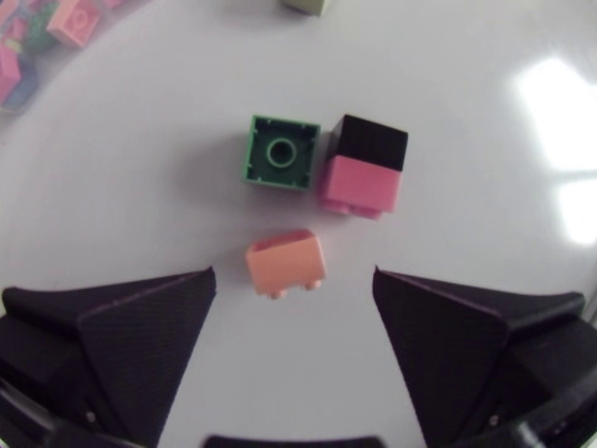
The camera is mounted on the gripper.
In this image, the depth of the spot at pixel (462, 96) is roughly 150 mm.
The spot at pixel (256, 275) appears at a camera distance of 117 mm.
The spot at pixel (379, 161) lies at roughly 119 mm from the camera.
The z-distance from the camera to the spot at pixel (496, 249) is 159 mm.
